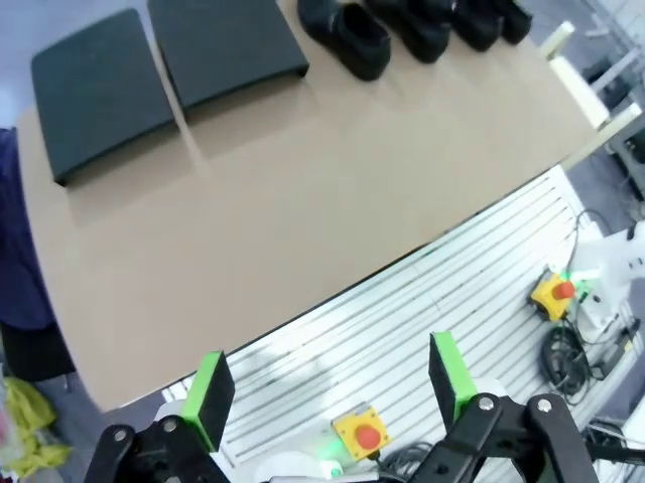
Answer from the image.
In this picture, how far from the camera is the spot at (316, 179)? Give it in m. approx. 0.56 meters
Which has the lower depth value, the spot at (610, 93) or the spot at (36, 116)? the spot at (36, 116)
Could you estimate how far the spot at (390, 258) is from the camera? Give it in m. approx. 0.55 meters
